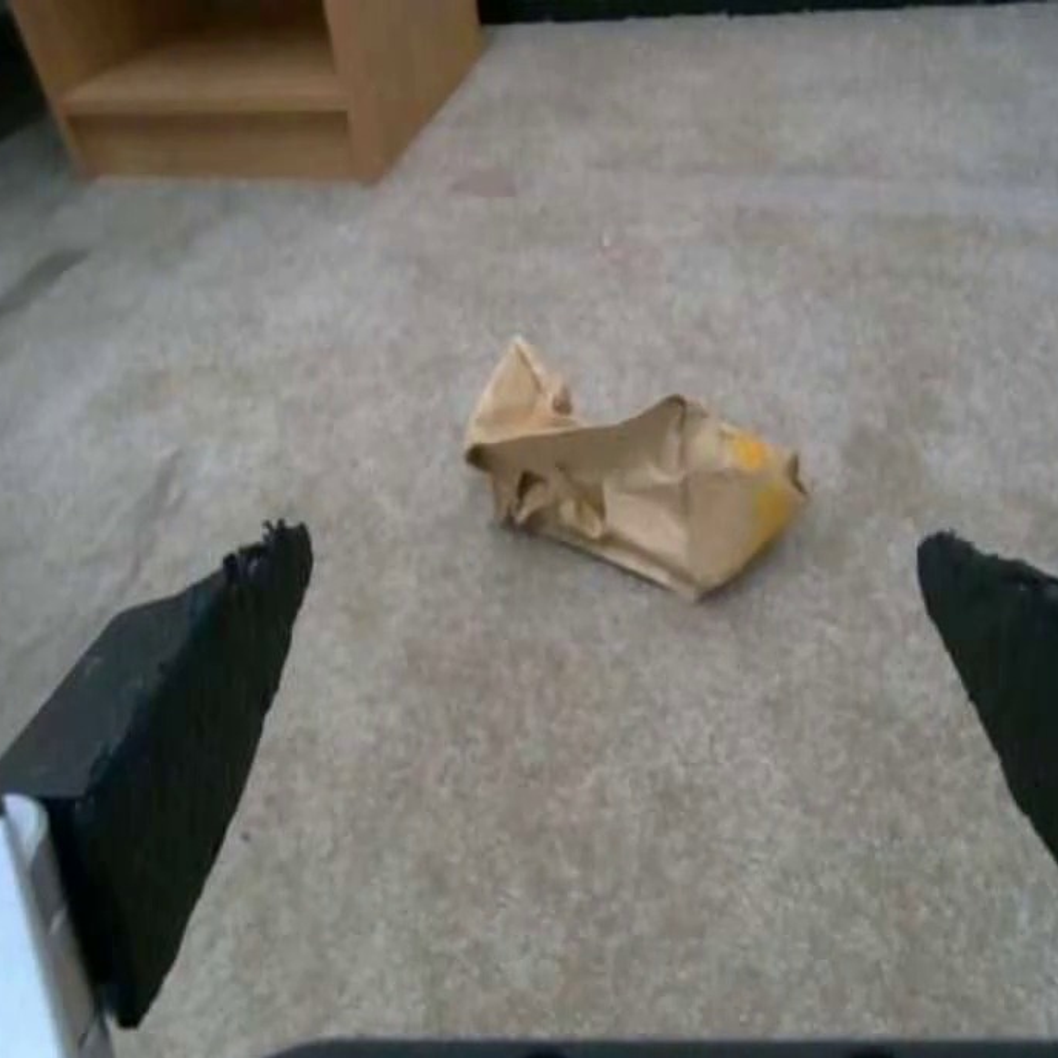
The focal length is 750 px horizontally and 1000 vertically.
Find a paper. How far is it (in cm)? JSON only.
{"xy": [632, 479], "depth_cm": 43.2}
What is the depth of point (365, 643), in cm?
42.3
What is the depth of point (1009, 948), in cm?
28.9
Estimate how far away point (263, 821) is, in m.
0.373
